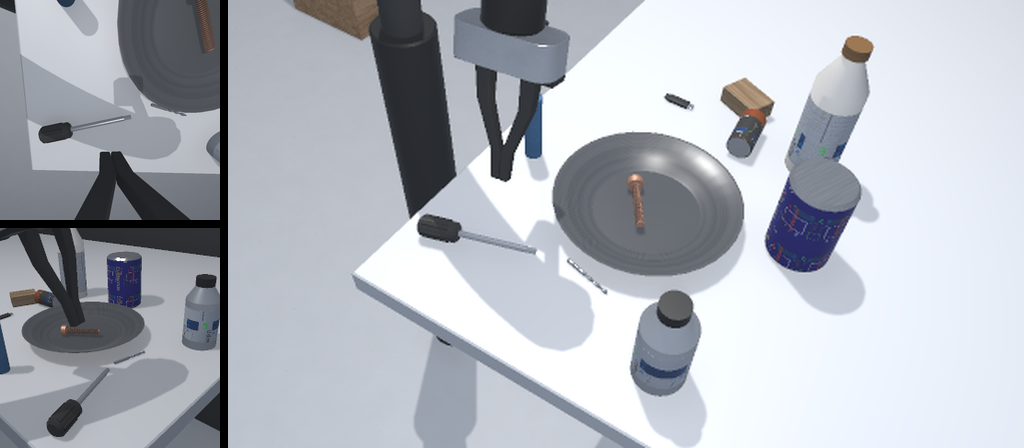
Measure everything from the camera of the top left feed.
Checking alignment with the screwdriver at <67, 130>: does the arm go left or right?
My answer: left.
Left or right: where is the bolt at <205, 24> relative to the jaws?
Should be right.
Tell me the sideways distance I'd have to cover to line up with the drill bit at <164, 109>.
Estimate: 8.8 cm right.
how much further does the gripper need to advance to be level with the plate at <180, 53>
I'd say 7.2 cm.
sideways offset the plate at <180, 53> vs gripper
It's 9.2 cm right.
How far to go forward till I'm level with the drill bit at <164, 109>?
9.3 cm along the approach axis.
